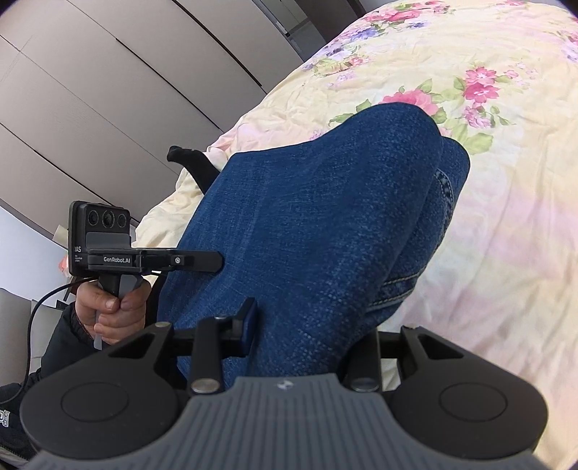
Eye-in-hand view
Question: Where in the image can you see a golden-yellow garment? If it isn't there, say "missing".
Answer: missing

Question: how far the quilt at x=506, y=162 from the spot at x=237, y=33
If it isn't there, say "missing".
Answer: 1.912 m.

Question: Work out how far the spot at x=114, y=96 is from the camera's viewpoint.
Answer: 1.201 m.

